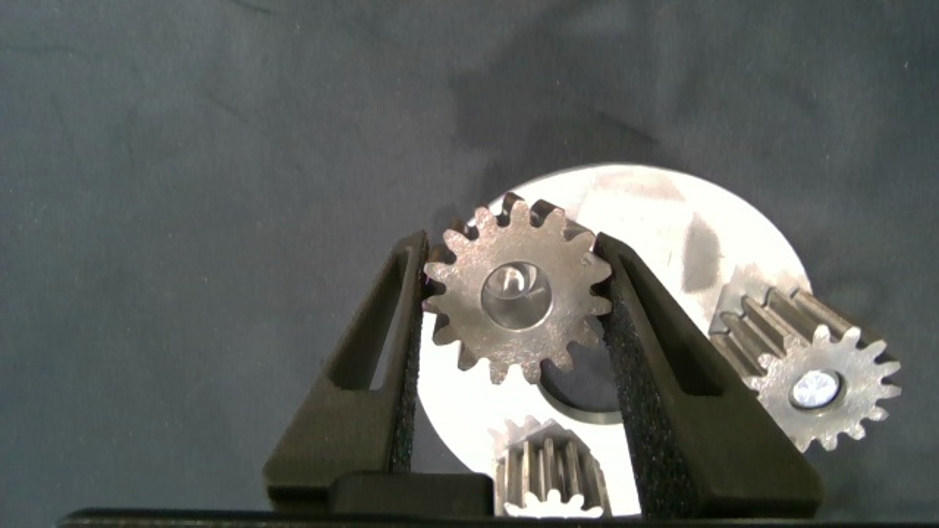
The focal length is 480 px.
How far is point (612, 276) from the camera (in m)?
0.105
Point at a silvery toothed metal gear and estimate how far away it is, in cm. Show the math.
Location: (517, 269)
Endpoints: (514, 195), (521, 368)
Span in the image = sqrt((521 - 514)**2 + (368 - 195)**2) = 173 px
Physical span ~ 4.0 cm
Distance = focal length * physical span / span in the image = 480 * 4.0 / 173 = 11.1 cm
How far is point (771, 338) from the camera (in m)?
0.137
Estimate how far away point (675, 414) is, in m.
0.073
